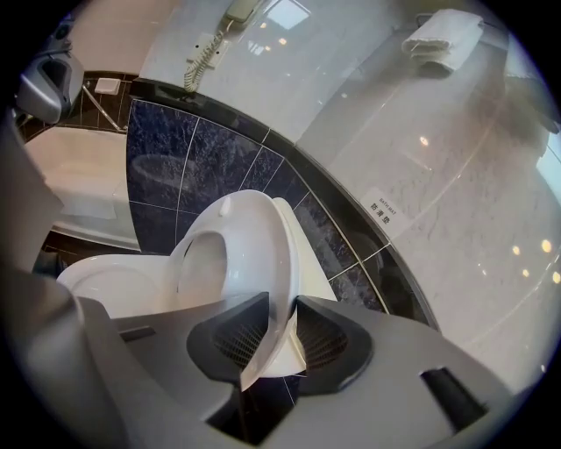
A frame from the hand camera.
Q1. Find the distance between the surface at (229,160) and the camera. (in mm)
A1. 438

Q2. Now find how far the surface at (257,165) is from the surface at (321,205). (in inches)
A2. 12.5

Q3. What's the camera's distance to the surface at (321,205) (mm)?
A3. 329

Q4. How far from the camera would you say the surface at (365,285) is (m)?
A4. 0.216

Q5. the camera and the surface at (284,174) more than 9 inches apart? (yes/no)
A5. yes

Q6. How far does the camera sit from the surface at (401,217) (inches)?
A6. 7.2

